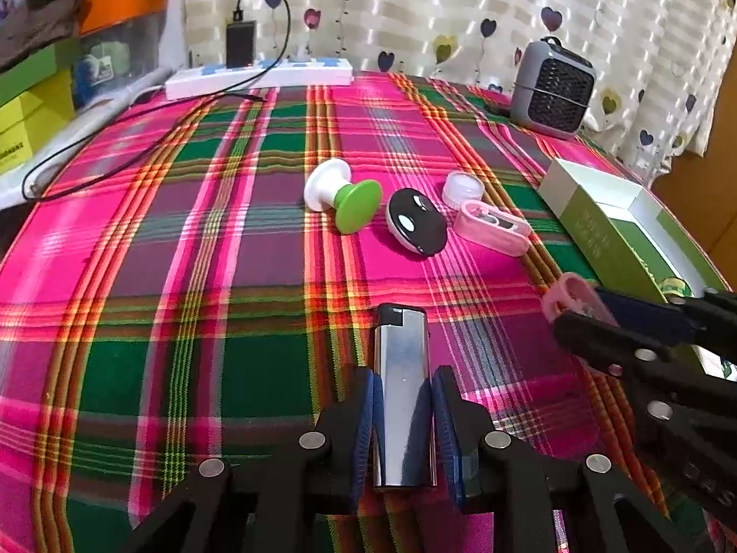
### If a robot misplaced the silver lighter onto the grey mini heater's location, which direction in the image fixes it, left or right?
left

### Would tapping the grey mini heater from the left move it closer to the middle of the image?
no

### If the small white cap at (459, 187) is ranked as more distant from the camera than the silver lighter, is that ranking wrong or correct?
correct

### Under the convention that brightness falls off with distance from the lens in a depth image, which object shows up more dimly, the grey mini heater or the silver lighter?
the grey mini heater

